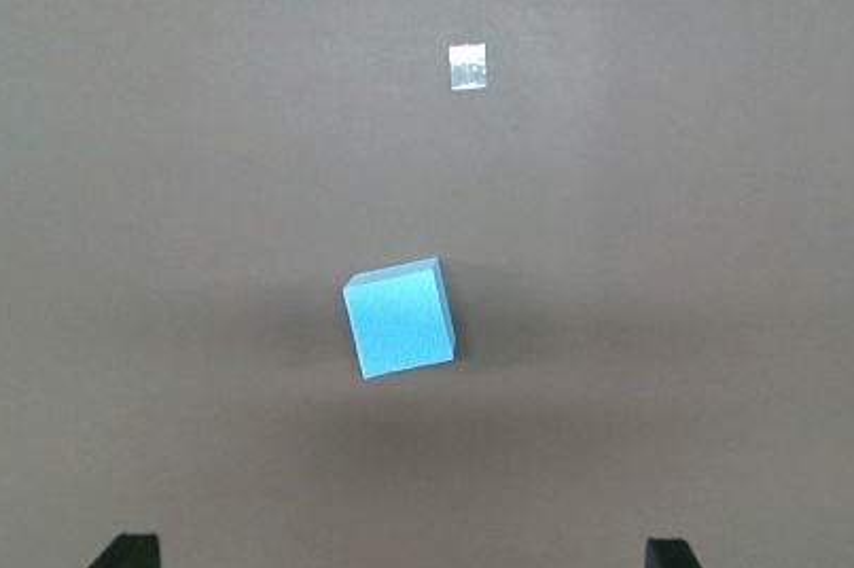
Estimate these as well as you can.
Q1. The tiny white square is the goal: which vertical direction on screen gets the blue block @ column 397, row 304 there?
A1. Up.

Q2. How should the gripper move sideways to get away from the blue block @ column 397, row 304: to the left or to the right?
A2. Right.

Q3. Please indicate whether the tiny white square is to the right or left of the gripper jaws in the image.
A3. Right.

